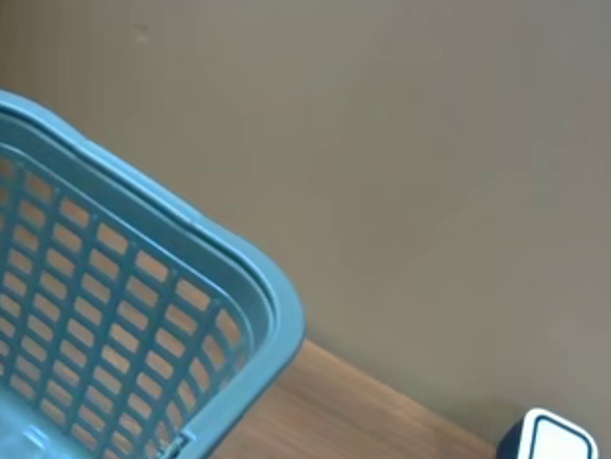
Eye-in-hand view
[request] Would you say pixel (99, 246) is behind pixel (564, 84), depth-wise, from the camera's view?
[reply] Nope
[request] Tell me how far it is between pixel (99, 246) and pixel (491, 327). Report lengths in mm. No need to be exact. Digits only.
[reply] 482
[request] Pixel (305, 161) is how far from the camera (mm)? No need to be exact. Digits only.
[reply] 727
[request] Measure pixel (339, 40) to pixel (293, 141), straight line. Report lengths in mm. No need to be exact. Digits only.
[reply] 118
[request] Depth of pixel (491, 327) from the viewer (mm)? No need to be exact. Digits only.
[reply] 747
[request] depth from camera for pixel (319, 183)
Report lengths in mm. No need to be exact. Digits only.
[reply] 734
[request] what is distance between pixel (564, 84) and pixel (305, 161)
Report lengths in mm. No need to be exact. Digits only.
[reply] 265
